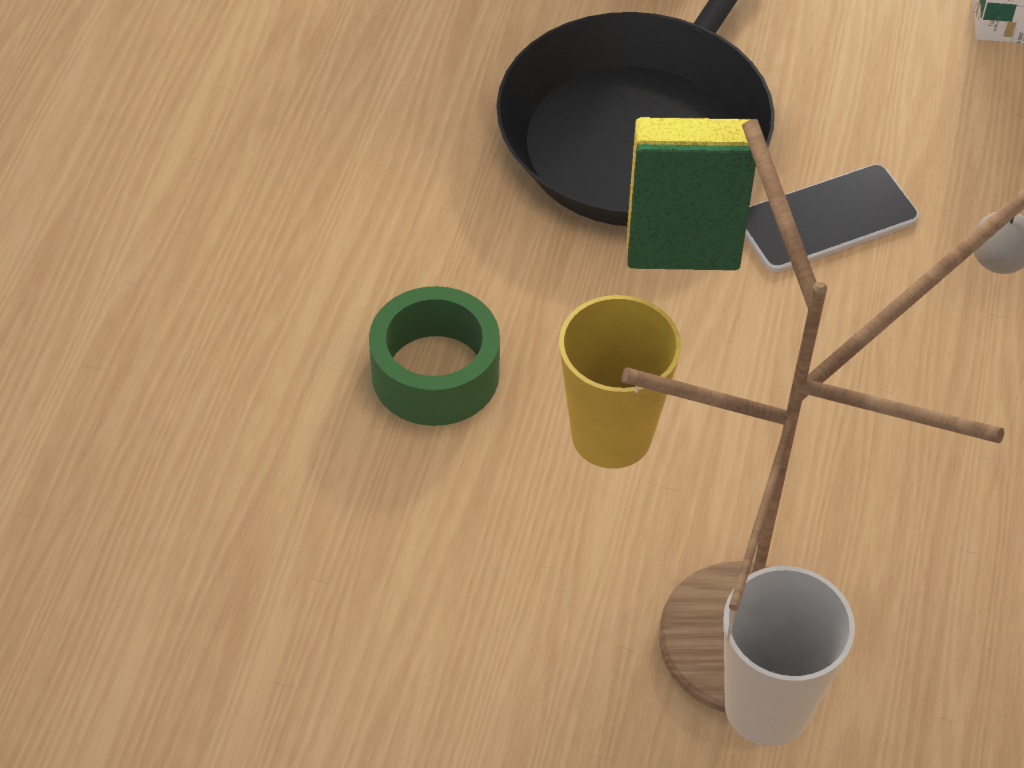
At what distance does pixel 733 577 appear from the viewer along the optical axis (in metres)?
1.46

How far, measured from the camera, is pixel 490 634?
4.752 feet

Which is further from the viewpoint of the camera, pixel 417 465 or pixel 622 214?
pixel 622 214

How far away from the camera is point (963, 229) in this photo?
168.7 centimetres

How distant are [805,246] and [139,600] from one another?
62.4 cm

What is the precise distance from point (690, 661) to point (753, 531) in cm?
29.9

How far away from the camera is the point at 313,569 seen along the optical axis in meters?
1.48

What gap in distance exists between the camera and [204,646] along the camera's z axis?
1.44 meters

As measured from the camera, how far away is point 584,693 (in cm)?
142.1

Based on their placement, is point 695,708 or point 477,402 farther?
point 477,402

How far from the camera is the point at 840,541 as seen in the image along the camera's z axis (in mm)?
1500

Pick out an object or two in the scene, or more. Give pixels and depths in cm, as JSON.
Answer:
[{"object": "cup", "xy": [603, 358], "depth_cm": 127.7}]

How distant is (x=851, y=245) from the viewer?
1.67m

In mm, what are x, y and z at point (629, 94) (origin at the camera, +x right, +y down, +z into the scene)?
(105, -259, 1772)

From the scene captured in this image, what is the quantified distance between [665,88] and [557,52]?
0.10 meters

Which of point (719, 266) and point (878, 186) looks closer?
point (719, 266)

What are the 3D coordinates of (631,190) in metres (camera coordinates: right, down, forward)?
(0.074, -0.120, 1.224)

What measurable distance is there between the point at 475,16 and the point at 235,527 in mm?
587
